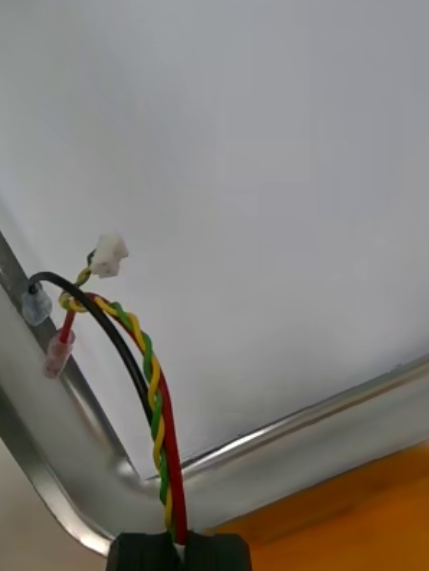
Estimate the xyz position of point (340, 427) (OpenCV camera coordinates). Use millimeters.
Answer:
(43, 49, 198)

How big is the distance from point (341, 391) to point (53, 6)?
168 millimetres

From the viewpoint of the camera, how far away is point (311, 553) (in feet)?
0.670

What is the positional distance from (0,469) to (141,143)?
152 millimetres

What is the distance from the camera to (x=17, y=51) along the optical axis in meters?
0.194

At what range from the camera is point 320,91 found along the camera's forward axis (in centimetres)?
18.4

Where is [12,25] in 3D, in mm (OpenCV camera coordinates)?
(-71, -91, 192)

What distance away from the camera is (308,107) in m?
0.185

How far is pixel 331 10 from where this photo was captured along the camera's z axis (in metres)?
0.178

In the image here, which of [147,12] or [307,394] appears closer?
[147,12]

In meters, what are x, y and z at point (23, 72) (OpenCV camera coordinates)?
(-0.068, -0.075, 0.196)

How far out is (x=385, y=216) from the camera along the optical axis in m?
0.190

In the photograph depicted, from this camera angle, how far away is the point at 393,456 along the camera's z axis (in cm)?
18.0

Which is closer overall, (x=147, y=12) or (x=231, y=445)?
(x=147, y=12)

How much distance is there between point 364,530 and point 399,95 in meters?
0.147

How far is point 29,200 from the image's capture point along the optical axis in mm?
206

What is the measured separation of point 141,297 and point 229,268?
0.034 meters

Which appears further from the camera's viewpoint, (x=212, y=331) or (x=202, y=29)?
(x=212, y=331)

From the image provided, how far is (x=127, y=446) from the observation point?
0.728ft

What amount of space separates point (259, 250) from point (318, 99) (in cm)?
5.3

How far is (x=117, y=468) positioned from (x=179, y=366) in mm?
48
